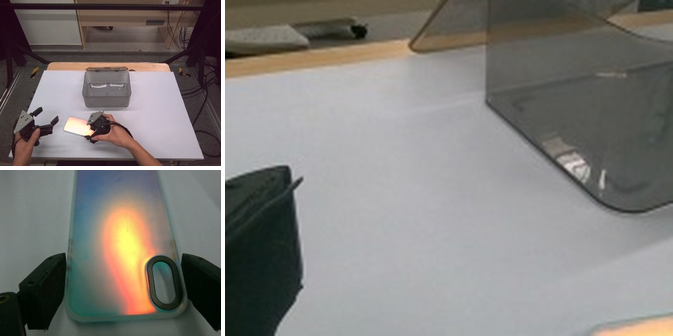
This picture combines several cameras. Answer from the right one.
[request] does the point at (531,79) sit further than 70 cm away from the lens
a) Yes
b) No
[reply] b
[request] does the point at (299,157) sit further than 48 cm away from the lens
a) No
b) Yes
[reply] a
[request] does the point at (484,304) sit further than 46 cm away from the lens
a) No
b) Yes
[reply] a
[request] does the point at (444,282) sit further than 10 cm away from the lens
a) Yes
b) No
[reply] a
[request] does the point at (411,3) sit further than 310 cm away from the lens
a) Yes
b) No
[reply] b
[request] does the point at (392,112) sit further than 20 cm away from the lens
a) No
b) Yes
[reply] b
